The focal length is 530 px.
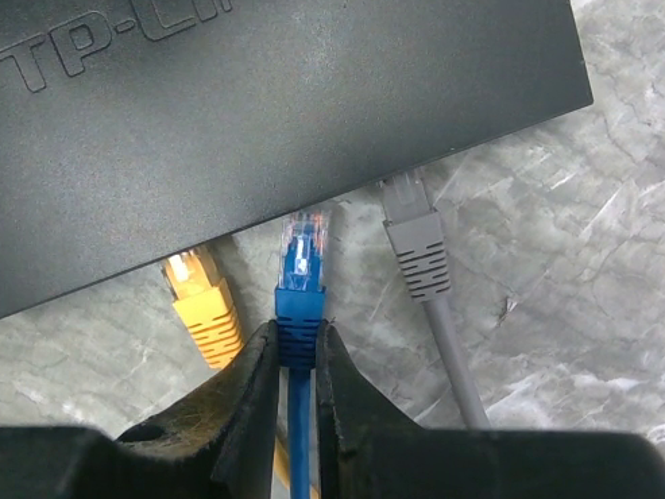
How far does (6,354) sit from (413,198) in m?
0.128

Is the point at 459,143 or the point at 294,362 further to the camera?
the point at 294,362

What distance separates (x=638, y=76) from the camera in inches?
5.44

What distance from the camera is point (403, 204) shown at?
0.425ft

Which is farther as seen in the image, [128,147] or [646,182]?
[646,182]

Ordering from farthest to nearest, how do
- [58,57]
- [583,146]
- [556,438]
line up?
[583,146] → [58,57] → [556,438]

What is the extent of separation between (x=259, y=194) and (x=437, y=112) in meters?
0.043

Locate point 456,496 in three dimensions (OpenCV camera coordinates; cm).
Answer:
(0.7, 1.5, 3.2)

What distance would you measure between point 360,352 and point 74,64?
0.335ft

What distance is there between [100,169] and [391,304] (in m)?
0.083

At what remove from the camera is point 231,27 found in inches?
4.38

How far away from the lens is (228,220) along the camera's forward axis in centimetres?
12.1

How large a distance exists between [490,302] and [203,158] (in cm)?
8.7

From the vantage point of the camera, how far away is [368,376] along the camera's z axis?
155 mm

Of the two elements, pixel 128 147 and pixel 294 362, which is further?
pixel 294 362

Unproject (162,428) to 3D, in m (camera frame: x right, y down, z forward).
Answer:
(-0.025, 0.026, 0.076)

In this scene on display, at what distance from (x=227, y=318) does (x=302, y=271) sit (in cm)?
2.4

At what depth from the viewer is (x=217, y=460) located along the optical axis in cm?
6.0

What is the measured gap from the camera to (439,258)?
0.444ft

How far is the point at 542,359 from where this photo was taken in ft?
0.503

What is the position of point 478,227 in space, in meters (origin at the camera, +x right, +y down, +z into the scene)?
(0.039, -0.006, 0.146)

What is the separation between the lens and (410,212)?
0.130 meters

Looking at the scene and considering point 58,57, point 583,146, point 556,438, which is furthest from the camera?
point 583,146
